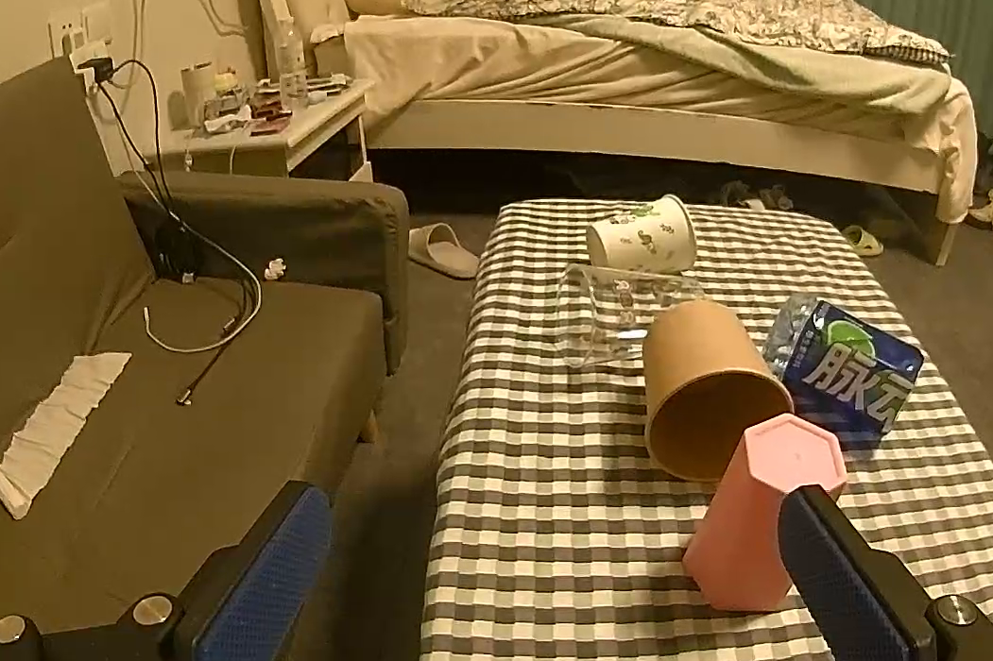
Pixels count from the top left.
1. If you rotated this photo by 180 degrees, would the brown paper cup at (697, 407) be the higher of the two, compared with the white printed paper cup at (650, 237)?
yes
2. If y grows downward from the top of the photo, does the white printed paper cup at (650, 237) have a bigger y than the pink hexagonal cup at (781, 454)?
no
